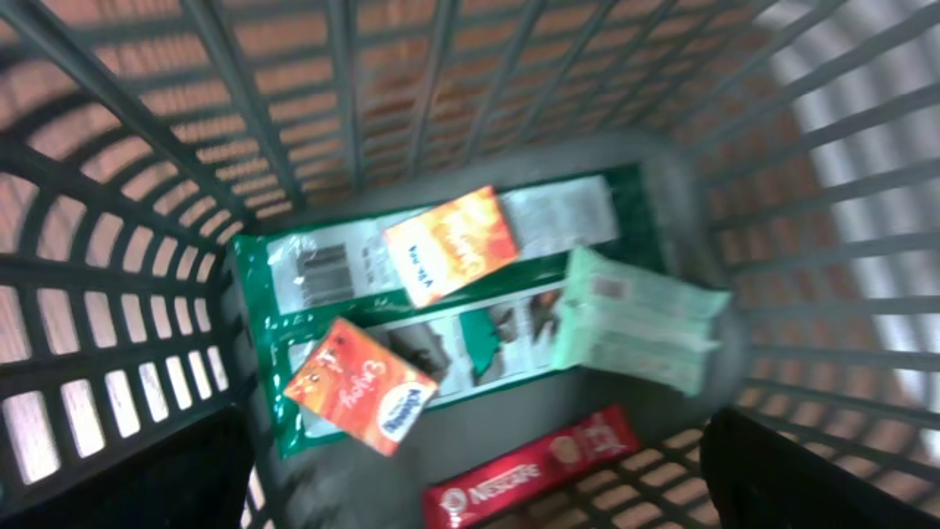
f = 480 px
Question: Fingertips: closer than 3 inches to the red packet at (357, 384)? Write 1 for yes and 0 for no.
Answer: 0

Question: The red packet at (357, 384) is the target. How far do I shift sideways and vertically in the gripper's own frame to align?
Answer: left 2.6 inches, then down 4.4 inches

